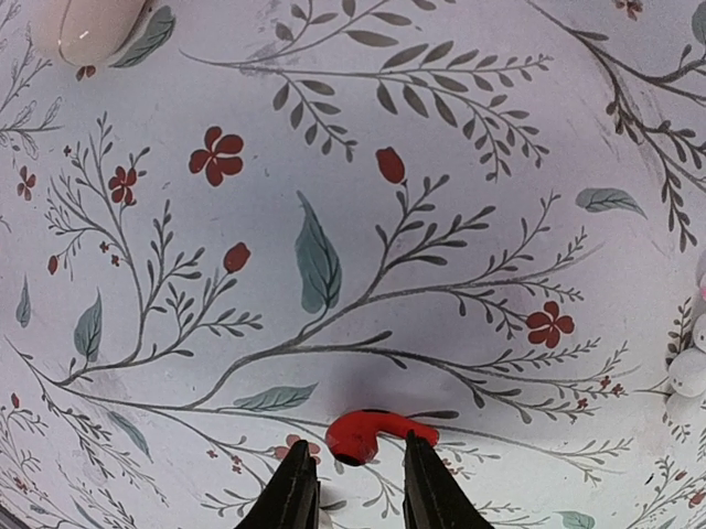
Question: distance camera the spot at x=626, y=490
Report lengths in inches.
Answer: Roughly 4.0 inches.

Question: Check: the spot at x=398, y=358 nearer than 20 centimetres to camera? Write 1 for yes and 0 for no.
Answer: 1

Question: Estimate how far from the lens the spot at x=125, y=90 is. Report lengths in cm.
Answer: Maybe 9.7 centimetres.

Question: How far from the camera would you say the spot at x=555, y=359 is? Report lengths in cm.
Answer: Roughly 9.7 centimetres from the viewpoint.

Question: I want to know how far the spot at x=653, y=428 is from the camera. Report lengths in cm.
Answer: Roughly 9.7 centimetres.

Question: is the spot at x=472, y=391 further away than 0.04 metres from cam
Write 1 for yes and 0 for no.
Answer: 1

